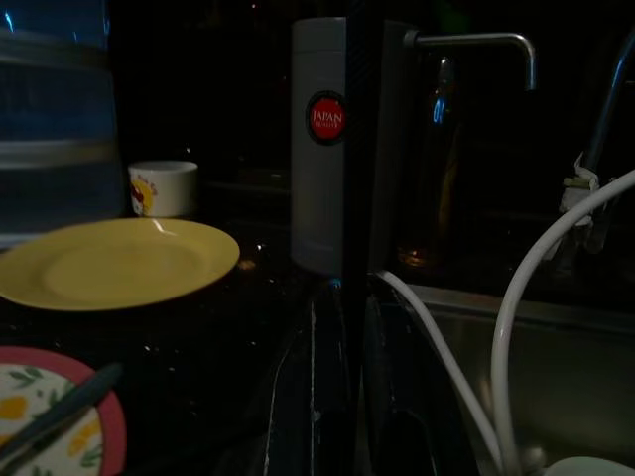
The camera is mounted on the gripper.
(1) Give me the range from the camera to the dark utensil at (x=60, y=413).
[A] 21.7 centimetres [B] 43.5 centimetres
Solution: A
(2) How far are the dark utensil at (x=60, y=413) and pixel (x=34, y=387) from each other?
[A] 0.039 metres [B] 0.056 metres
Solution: A
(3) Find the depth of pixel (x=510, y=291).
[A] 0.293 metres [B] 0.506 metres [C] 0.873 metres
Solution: A
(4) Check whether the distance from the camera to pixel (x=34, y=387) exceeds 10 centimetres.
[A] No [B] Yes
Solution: B
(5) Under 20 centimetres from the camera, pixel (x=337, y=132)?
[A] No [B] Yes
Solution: A
